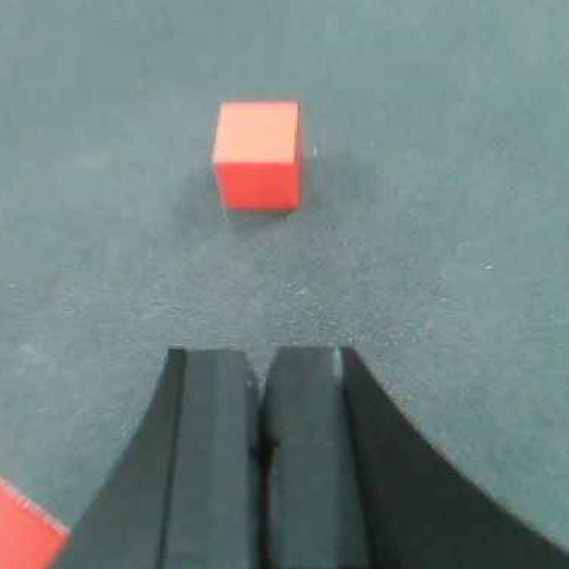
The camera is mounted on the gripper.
Operator: The red magnetic block at pixel (x=258, y=132): how wide? Measure in centimetres. Digits only.
Robot: 4
Operator: How much distance separates the camera from the red magnetic block at pixel (x=258, y=132)? Measure in centimetres. Digits only.
Robot: 33
